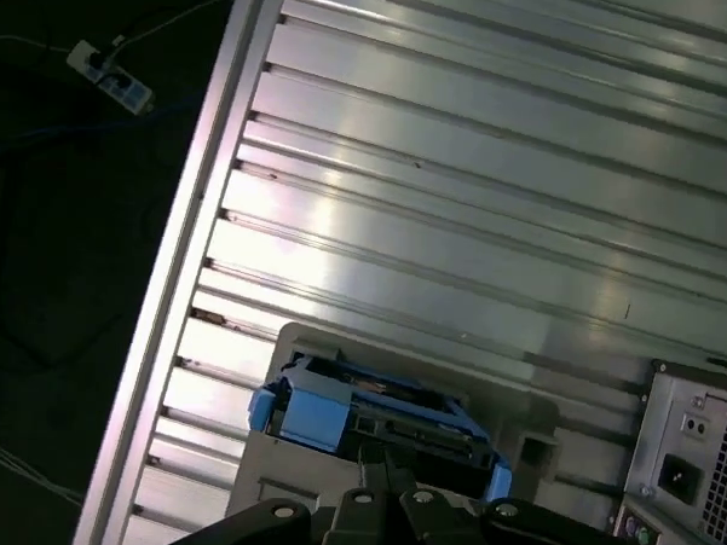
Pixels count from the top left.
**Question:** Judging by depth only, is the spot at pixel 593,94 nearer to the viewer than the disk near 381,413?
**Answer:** no

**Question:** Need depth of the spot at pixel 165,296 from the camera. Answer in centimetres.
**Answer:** 36.8 centimetres

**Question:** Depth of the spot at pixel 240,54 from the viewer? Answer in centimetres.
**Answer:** 37.5 centimetres

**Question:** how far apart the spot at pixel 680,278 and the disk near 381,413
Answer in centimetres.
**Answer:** 28.1 centimetres

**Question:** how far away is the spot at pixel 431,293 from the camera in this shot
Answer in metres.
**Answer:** 0.366 metres

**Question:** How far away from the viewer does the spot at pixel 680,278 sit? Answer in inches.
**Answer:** 14.3 inches

